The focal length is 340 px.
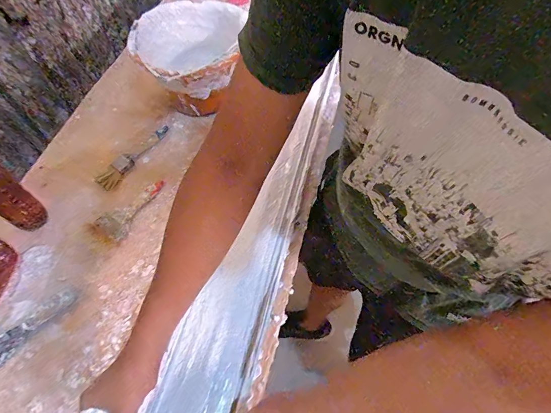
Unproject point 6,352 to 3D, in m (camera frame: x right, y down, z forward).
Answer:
(-0.429, 0.233, 0.501)

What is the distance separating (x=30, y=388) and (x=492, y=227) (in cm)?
63.3

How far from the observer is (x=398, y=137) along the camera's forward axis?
0.271m

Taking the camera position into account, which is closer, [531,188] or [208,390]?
[531,188]

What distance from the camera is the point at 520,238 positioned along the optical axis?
0.773 ft

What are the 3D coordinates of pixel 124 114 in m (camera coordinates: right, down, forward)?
(-0.364, -0.220, 0.781)

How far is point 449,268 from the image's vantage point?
32.9 centimetres

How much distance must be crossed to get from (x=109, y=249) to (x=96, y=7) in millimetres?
1240

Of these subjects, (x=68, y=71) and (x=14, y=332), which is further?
(x=68, y=71)

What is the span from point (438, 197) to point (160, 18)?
2.309 feet

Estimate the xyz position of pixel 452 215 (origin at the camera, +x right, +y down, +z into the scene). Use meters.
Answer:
(0.141, 0.008, 0.283)

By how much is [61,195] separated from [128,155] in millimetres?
158

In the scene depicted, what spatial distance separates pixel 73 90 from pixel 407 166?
58.47 inches

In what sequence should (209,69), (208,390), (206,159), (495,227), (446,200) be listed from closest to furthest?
(495,227) < (446,200) < (206,159) < (208,390) < (209,69)

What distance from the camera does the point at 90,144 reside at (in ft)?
2.377

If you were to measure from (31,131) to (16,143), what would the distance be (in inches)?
2.82

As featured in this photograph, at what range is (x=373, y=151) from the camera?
11.60 inches

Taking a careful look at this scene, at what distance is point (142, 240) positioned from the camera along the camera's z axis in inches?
24.55

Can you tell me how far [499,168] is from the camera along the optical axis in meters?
0.226

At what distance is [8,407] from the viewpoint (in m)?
0.469

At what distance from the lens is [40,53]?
1.143m

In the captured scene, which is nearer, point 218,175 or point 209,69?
point 218,175

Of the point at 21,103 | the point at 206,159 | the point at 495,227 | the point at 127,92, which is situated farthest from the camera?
the point at 21,103
